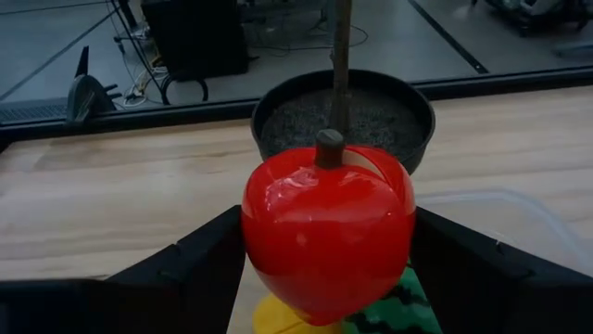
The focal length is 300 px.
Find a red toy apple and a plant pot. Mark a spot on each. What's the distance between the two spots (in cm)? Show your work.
Red toy apple: at (330, 207), depth ≈ 7.7 cm
Plant pot: at (369, 82), depth ≈ 24.5 cm
Difference in the image plane ≈ 9.5 cm
Depth difference = 24.5 - 7.7 = 16.8 cm
Distance = √(difference in the image plane² + depth difference²) = √(9.5² + 16.8²) = 19.3 cm
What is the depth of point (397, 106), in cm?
22.9
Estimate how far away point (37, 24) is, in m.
3.119
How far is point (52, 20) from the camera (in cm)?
317.1
